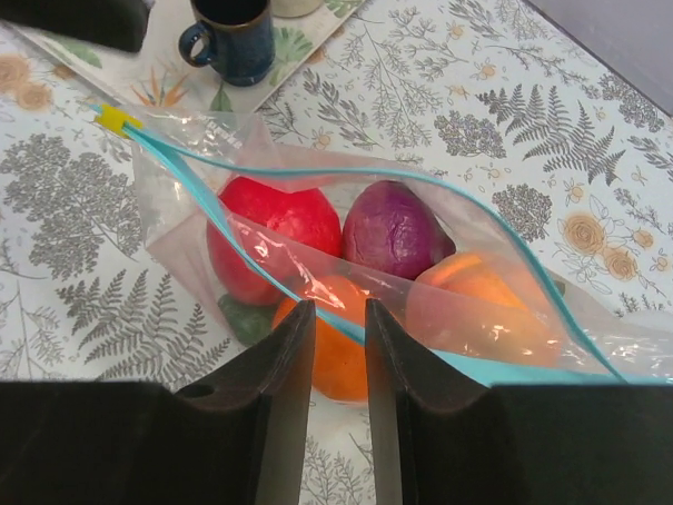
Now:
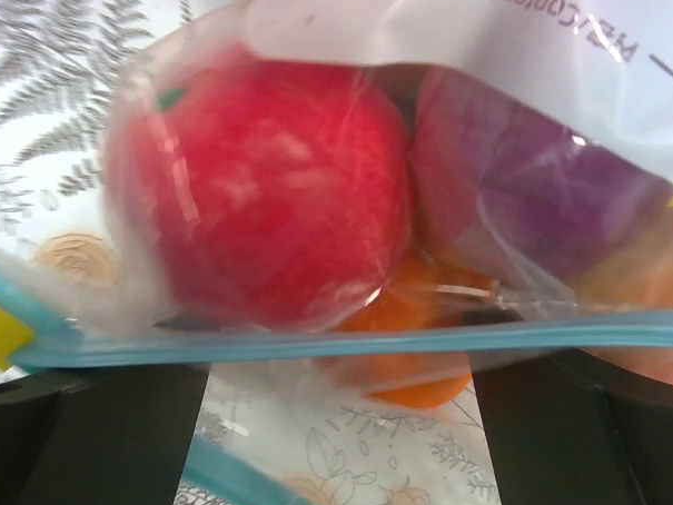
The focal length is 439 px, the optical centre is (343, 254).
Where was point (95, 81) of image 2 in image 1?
[143, 336]
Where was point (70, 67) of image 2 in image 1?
[131, 329]
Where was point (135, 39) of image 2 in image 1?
[168, 313]
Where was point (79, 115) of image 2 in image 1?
[132, 355]
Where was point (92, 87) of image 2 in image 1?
[142, 339]
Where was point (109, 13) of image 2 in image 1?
[156, 300]
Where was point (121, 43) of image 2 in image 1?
[161, 315]
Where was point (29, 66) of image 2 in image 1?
[109, 329]
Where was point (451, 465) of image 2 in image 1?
out of view
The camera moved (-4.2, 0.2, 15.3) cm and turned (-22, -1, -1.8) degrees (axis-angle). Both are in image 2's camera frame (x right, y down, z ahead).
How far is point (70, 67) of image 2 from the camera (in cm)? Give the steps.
Match in image 1: (131, 329)
Lens distortion: small
Without the rotation = (131, 329) rotated by (22, 1, 1.8) degrees = (138, 152)
Shift in y = 152 − 67 = 85 px
Pixels from centre = 152 − 254 = -102 px
Depth = (focal length × move down − pixels from centre × move ahead) ÷ shift = (439 × 0.2 − (-102) × 15.3) ÷ 85 = (87.8 − (-1560.6)) ÷ 85 = 1648.4 ÷ 85 = 19.4 cm
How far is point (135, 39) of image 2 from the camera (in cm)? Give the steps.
Match in image 1: (168, 313)
Lens distortion: small
Without the rotation = (168, 313) rotated by (22, 1, 1.8) degrees = (174, 136)
Shift in y = 136 − 39 = 97 px
Pixels from centre = 136 − 254 = -118 px
Depth = (focal length × move down − pixels from centre × move ahead) ÷ shift = (439 × 0.2 − (-118) × 15.3) ÷ 97 = (87.8 − (-1805.4)) ÷ 97 = 1893.2 ÷ 97 = 19.5 cm
